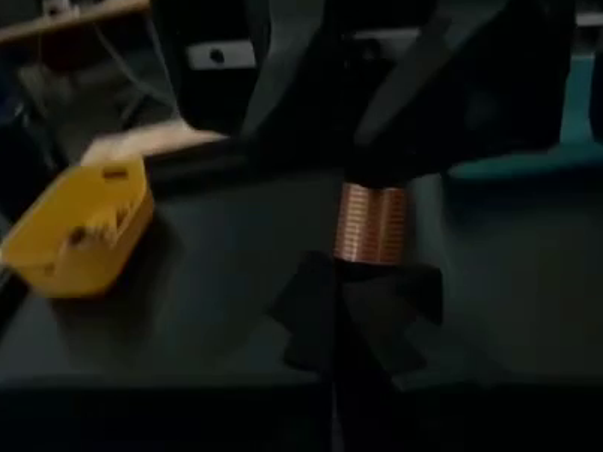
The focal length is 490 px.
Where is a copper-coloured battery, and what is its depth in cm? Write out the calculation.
Position in the image: (370, 231)
Opposite edges: (338, 221), (402, 227)
Apparent size = √((402 − 338)² + (227 − 221)²) = 64 px
True size ≈ 1.4 cm
Distance from the camera = focal length × true size ÷ apparent size = 490 × 1.4 ÷ 64 = 10.7 cm
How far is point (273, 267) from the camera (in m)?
0.405
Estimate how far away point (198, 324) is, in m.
0.378
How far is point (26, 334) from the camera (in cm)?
42.3
